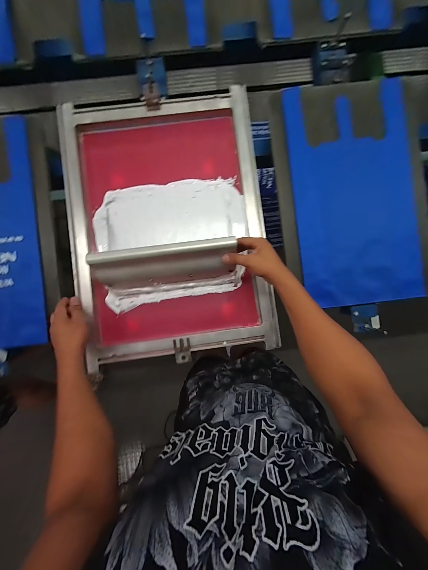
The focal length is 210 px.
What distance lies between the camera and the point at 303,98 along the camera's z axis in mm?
554

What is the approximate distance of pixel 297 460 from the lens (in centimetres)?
22.3

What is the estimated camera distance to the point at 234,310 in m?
0.537

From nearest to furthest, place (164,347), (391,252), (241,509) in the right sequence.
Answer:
(241,509), (164,347), (391,252)

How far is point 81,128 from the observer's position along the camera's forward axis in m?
0.532

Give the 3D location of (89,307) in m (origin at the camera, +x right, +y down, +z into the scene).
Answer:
(-0.303, 0.054, 0.504)

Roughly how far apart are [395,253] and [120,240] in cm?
72.1

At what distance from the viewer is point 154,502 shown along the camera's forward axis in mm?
208

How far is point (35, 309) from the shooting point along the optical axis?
0.636 m

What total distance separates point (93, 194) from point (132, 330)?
0.366 meters

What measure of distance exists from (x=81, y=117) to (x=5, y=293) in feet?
1.663

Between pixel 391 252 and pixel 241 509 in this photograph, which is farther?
pixel 391 252

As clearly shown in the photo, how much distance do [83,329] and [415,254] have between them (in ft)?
2.753

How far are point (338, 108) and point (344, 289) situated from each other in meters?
0.481

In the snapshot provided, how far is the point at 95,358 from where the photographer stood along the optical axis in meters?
0.498

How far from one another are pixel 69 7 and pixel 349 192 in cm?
93.3

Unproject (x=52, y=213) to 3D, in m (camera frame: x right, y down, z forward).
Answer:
(-0.434, -0.194, 0.559)

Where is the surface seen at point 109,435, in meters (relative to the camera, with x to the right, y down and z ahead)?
(-0.192, 0.276, 0.379)

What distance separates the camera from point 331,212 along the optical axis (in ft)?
1.824

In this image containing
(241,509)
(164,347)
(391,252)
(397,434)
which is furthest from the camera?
(391,252)

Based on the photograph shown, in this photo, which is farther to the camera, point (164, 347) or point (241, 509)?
point (164, 347)

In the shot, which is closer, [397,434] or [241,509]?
[241,509]

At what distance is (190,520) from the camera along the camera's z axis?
0.617ft
